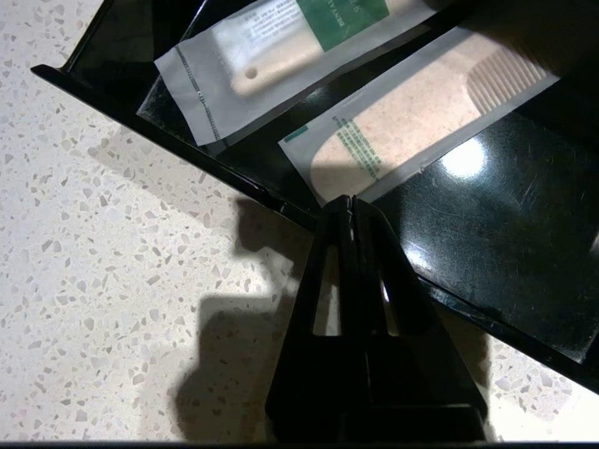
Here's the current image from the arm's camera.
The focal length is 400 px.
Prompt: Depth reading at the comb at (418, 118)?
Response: The camera is 140 millimetres from the comb at (418, 118).

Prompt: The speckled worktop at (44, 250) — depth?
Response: Somewhere near 179 millimetres.

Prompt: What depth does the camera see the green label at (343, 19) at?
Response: About 143 millimetres.

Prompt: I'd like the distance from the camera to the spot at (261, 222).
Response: The camera is 170 millimetres from the spot at (261, 222).

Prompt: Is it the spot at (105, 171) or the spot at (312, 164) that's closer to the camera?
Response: Looks like the spot at (312, 164).

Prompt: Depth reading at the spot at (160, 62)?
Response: Maybe 150 millimetres.

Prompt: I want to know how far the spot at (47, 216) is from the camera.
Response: Depth: 181 millimetres.

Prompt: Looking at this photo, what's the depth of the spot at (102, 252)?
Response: Somewhere near 176 millimetres.

